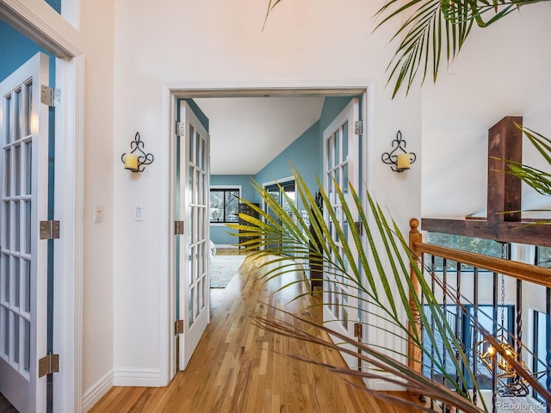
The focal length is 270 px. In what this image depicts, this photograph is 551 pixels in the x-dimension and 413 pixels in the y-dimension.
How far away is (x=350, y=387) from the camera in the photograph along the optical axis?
1808 millimetres

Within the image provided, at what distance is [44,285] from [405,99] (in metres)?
2.35

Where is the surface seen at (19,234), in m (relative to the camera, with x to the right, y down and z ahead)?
(-1.46, 0.16, 1.56)

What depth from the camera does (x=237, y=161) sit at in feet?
23.0

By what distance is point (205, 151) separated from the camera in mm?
2658

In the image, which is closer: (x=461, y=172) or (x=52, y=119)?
(x=52, y=119)

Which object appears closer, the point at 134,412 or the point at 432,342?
the point at 432,342

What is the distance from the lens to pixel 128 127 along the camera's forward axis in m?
1.81

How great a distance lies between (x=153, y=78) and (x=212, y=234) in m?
6.82

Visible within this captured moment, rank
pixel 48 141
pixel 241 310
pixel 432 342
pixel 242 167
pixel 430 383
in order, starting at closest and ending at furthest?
pixel 430 383
pixel 432 342
pixel 48 141
pixel 241 310
pixel 242 167

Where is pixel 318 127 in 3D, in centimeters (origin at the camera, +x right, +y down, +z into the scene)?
(77, -139, 485)

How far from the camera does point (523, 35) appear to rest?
7.84 feet

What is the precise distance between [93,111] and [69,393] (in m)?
1.57

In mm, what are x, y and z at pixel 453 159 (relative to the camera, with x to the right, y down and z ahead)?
(2492, -658, 3846)

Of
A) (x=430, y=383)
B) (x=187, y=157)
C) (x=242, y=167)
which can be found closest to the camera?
(x=430, y=383)

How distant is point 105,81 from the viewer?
1735mm

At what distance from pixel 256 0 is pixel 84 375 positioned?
2509 mm

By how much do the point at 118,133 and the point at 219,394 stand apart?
5.86ft

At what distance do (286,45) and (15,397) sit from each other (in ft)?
8.67

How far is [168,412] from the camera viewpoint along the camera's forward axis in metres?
1.55

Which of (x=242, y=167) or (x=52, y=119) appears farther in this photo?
(x=242, y=167)

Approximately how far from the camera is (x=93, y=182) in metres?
1.64

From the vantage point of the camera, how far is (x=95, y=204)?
1.66 metres
